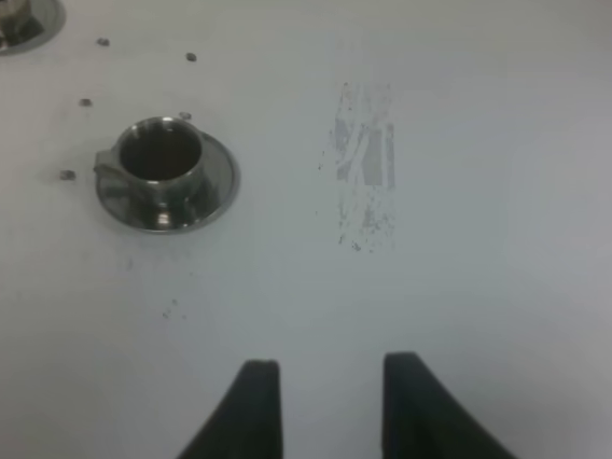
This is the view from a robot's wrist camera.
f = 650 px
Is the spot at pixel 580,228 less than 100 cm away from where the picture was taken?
Yes.
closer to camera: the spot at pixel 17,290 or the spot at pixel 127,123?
spot at pixel 17,290
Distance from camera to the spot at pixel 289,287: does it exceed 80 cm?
No.
